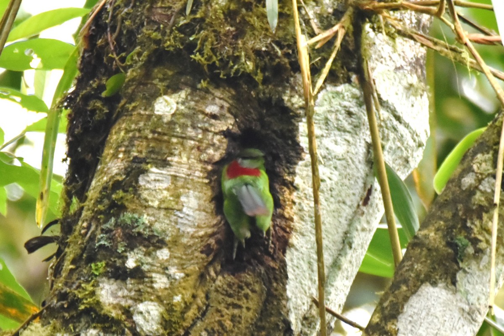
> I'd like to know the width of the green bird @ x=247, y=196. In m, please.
Approx. 0.055 metres
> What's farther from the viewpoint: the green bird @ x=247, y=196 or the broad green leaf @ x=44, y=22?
The broad green leaf
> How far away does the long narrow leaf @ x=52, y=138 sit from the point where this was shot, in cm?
Approx. 114.6 centimetres
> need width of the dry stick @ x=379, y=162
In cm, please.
Approx. 1.1 centimetres
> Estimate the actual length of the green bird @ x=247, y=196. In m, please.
Approx. 0.129 metres
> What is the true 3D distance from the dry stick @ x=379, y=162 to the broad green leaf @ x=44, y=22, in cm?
Approx. 61.7 centimetres
